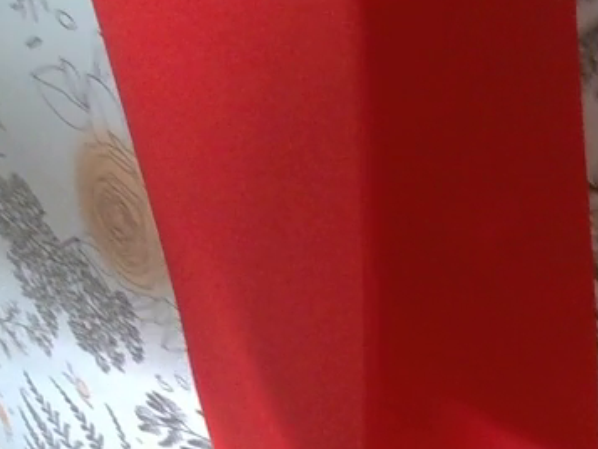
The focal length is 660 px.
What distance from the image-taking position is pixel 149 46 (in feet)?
0.420

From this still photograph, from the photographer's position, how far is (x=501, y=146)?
8.4 cm

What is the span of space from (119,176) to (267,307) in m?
0.055

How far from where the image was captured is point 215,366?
152mm

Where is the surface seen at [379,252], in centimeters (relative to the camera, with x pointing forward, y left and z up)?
(10.2, -1.2, -0.4)

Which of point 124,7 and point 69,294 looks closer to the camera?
point 124,7

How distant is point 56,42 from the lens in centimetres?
15.7

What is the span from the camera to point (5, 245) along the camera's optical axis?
9.03 inches

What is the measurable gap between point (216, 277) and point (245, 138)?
3.5 centimetres

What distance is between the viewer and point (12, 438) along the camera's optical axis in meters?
0.321

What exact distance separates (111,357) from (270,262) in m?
0.098

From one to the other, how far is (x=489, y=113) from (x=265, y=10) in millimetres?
40

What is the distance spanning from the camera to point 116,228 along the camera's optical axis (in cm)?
16.9

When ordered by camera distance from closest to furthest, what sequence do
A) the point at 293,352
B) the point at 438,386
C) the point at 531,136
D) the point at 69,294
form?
the point at 531,136, the point at 438,386, the point at 293,352, the point at 69,294

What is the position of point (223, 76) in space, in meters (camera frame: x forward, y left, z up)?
(0.116, 0.013, 0.025)

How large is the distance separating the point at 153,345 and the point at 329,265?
8.3 cm

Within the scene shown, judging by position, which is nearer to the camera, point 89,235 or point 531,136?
point 531,136

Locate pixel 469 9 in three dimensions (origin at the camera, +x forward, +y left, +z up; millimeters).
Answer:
(81, -20, 25)

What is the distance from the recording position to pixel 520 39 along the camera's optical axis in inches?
3.13

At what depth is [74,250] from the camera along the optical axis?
0.190 m

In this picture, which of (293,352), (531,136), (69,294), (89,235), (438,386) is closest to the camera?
(531,136)

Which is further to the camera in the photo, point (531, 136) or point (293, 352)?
point (293, 352)
